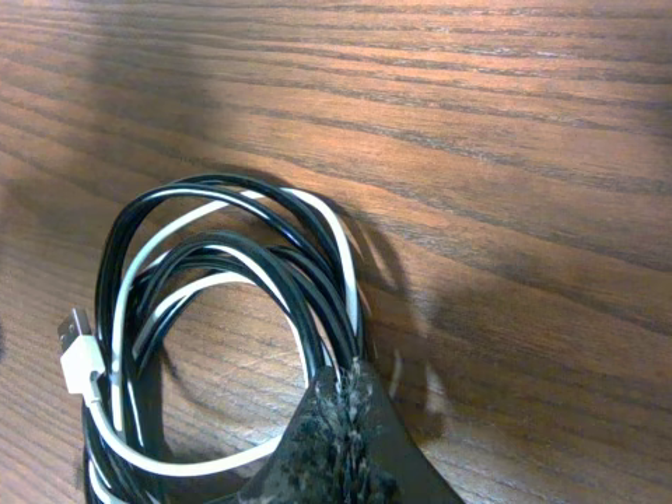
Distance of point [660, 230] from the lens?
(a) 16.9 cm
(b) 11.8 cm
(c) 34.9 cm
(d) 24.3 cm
(b)
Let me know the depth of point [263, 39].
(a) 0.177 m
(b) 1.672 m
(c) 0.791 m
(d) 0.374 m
(a)
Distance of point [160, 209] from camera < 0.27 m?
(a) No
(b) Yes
(b)
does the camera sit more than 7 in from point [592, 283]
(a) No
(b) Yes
(a)
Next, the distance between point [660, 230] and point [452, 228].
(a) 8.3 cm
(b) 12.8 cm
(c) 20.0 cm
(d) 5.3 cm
(d)
